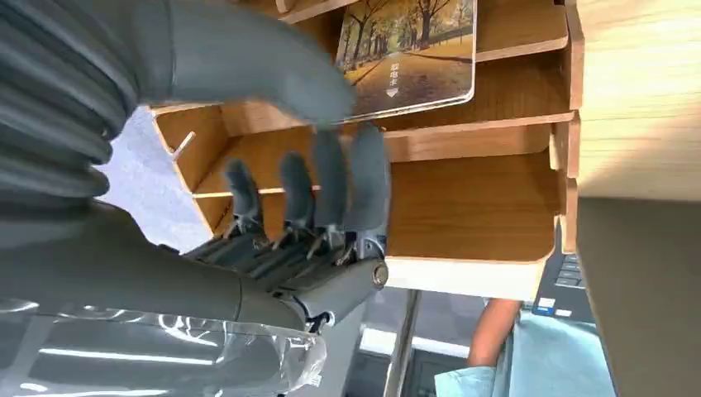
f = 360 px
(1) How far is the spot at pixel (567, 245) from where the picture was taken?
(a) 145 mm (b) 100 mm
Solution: (a) 145 mm
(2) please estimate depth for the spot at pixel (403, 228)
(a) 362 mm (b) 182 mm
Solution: (b) 182 mm
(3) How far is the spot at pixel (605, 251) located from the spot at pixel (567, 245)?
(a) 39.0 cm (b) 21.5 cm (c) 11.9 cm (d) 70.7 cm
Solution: (c) 11.9 cm
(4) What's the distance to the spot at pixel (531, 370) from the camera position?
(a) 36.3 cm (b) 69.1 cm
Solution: (b) 69.1 cm
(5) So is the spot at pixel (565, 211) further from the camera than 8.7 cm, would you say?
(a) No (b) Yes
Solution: (b) Yes
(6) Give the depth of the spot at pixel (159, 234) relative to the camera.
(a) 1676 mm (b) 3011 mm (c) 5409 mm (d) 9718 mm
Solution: (b) 3011 mm
